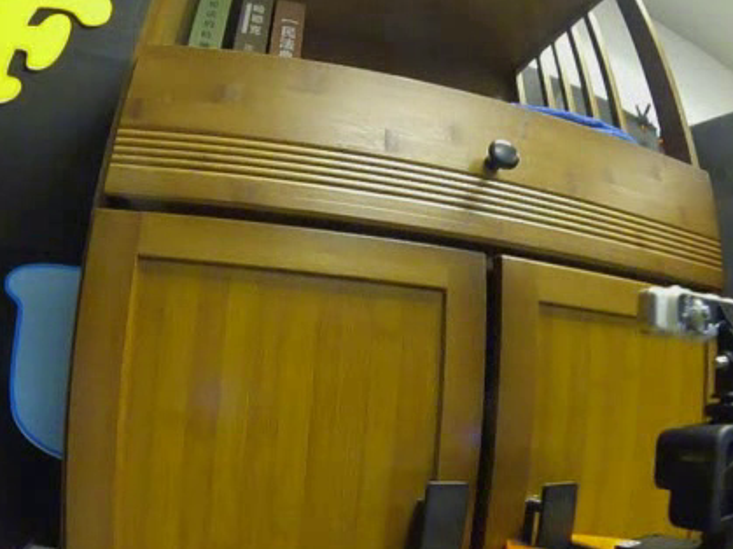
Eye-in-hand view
Q: Verify: pixel (462,203) has smaller depth from the camera than pixel (382,51). (yes/no)
A: yes
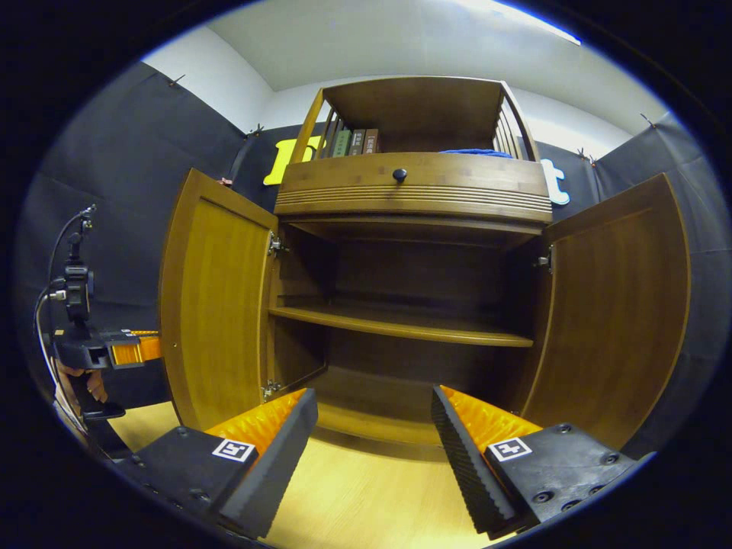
Q: Verify: pixel (396,347) has smaller depth from the camera than pixel (264,248). (yes/no)
A: no
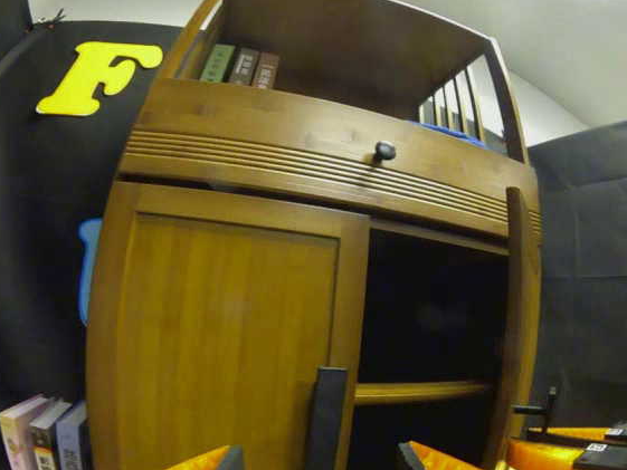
Q: Verify: pixel (549,320) has smaller depth from the camera than pixel (333,179). (yes/no)
A: no
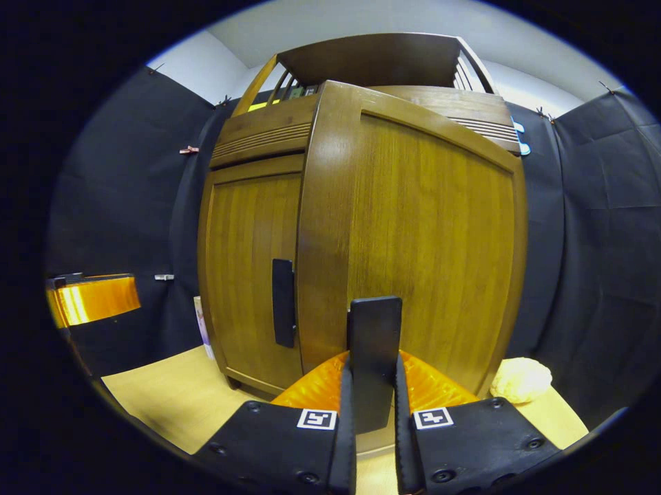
Q: Verify: pixel (324,170) has smaller depth from the camera than pixel (250,238). (yes/no)
A: yes
